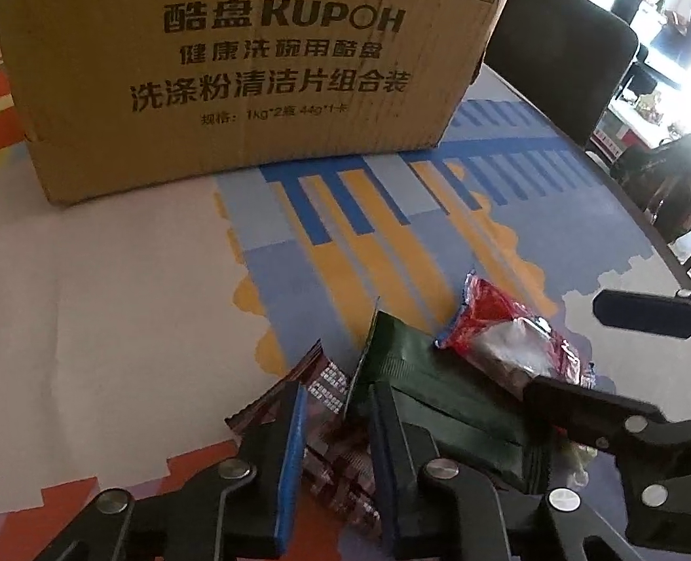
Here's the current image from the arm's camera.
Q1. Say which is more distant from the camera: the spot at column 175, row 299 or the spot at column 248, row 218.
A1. the spot at column 248, row 218

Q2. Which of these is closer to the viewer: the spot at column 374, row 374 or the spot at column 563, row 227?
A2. the spot at column 374, row 374

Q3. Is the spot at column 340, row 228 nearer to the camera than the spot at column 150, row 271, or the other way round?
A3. the spot at column 150, row 271

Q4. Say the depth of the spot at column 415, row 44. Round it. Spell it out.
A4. seventeen centimetres

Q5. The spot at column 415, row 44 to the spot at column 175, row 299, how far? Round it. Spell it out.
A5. sixteen centimetres

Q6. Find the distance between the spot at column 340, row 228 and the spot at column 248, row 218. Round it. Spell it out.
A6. four centimetres

